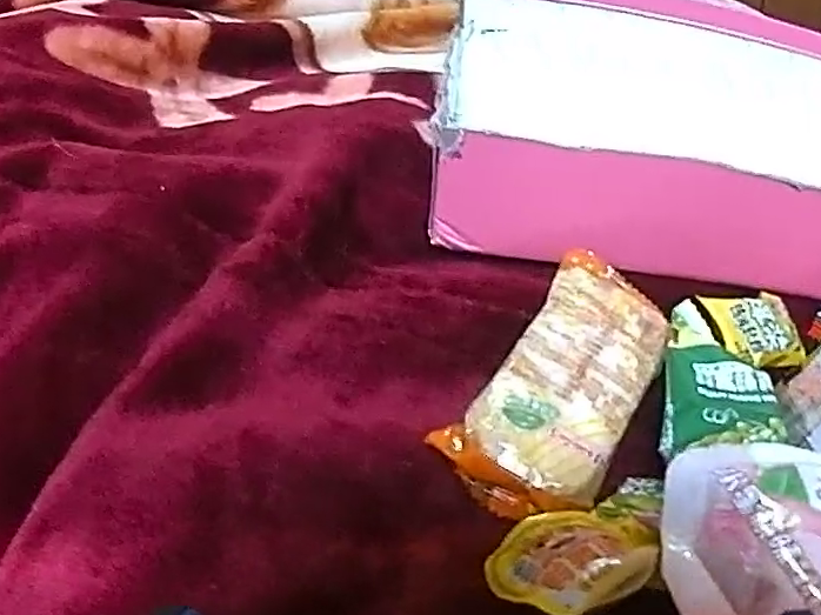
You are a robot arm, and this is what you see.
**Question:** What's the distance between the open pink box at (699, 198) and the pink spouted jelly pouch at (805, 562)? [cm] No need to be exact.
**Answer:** approximately 15 cm

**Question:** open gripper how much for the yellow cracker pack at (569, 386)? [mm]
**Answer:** approximately 39 mm

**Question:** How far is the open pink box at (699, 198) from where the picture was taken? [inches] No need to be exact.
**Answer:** approximately 9 in

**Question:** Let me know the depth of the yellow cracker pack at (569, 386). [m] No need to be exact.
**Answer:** approximately 0.20 m

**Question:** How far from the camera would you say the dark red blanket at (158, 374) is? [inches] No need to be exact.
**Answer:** approximately 8 in

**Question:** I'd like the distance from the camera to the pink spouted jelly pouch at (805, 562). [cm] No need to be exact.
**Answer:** approximately 13 cm

